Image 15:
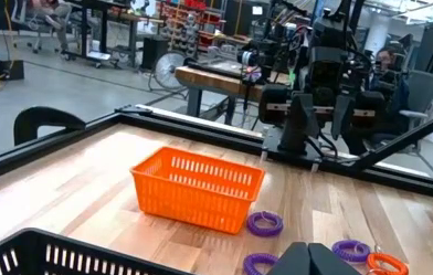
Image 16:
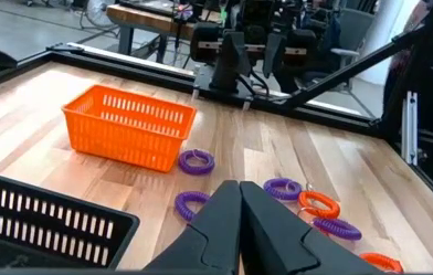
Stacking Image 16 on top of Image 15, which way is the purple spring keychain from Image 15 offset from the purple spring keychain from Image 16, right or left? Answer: Right
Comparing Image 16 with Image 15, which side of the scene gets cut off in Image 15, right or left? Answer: Right
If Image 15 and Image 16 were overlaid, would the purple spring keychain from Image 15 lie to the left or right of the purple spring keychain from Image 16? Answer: Right
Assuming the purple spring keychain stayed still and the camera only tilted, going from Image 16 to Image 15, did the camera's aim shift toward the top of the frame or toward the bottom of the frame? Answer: Toward the top of the frame
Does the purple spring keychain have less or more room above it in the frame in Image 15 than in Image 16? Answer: More
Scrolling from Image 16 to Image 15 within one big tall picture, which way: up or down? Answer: Up
